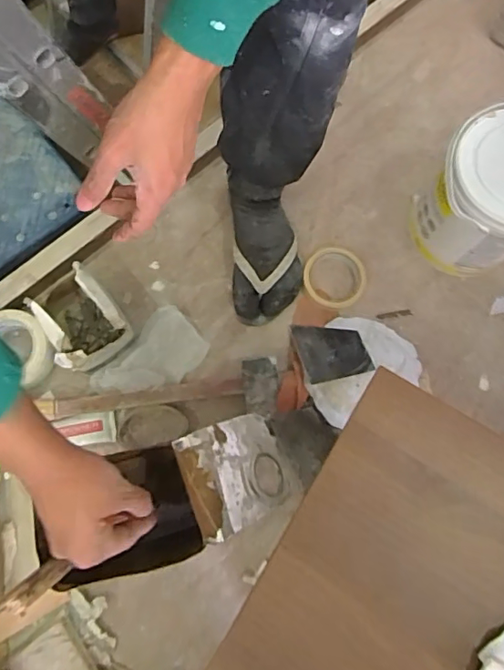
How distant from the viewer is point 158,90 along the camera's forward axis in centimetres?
36.1

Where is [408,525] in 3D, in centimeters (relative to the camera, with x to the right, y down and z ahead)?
(10.8, 12.9, 37.9)

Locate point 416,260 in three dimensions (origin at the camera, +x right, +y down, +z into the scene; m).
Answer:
(0.259, -0.120, 0.824)

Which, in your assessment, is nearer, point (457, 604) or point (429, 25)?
point (457, 604)

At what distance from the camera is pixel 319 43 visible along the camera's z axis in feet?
1.516

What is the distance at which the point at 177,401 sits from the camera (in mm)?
752

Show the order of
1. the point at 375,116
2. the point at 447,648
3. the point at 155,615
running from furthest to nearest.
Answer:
the point at 375,116, the point at 155,615, the point at 447,648

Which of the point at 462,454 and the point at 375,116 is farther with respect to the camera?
the point at 375,116

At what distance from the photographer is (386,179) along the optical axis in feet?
2.813

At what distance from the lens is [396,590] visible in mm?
368

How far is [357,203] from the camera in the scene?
84.3 centimetres

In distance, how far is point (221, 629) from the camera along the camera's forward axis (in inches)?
27.46

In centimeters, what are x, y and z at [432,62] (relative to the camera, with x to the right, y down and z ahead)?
(32.5, -49.2, 89.8)

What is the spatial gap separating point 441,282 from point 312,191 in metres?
0.263

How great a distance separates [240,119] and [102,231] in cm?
30.0

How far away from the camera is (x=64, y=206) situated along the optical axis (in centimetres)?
107.0

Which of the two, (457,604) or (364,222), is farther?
(364,222)

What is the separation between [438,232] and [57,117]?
0.685 m

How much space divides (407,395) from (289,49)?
1.119ft

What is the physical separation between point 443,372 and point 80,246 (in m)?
0.574

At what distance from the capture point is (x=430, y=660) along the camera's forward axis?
14.23 inches

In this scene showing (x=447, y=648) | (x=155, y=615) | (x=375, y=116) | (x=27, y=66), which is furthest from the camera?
(x=375, y=116)

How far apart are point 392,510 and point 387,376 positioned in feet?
0.306
